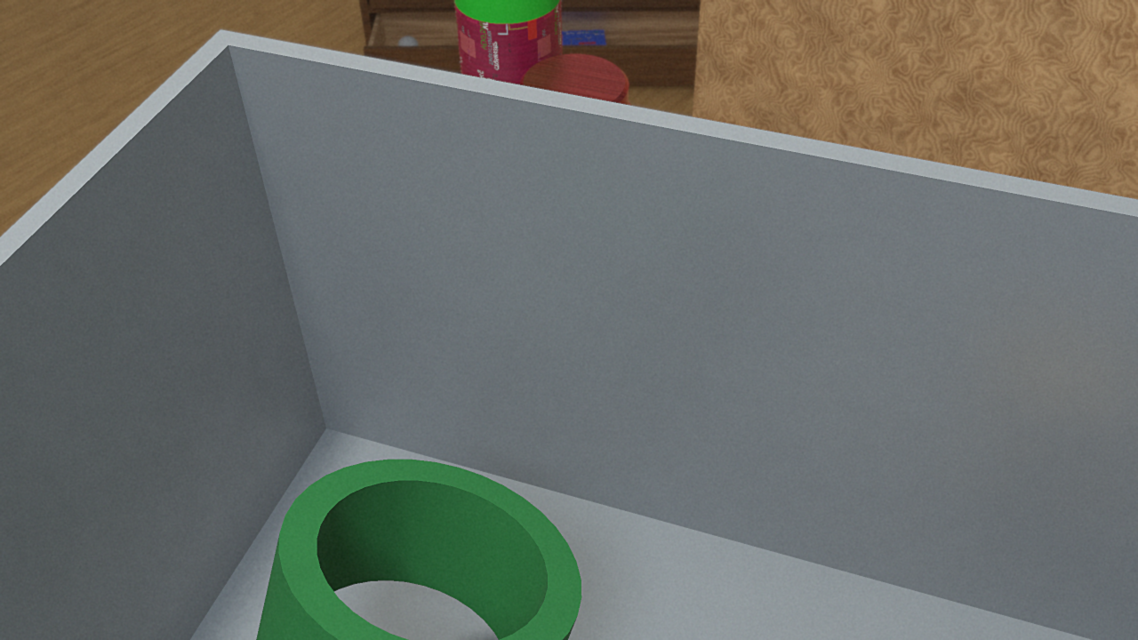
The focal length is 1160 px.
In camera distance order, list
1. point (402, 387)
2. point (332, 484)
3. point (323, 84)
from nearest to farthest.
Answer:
point (332, 484) < point (323, 84) < point (402, 387)

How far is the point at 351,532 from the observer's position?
1.320 ft

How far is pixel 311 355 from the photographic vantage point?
1.758 ft

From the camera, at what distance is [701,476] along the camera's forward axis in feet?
1.64

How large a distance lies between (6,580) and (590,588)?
236 mm

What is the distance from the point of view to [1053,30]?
759 millimetres

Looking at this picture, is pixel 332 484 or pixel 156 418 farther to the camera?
pixel 156 418

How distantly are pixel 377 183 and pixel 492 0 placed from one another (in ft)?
0.70

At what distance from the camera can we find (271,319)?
497 millimetres

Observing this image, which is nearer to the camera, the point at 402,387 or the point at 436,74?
the point at 436,74

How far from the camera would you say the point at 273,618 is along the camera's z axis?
0.36 meters

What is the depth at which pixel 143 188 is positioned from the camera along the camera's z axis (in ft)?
1.29

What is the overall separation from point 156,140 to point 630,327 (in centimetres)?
18.6

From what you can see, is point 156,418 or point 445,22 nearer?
point 156,418

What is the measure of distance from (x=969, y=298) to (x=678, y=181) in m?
0.10

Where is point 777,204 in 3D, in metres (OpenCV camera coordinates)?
(0.070, -0.038, 0.387)

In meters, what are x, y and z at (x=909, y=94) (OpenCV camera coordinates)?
(0.251, -0.166, 0.855)

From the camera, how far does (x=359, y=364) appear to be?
528mm

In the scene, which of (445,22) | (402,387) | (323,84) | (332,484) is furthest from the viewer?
(445,22)

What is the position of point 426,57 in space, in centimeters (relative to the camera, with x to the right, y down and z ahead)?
(-26.1, -48.1, 212.1)

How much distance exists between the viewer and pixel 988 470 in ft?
1.44

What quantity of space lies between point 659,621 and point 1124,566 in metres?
0.19

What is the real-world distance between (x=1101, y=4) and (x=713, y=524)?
45.0 centimetres
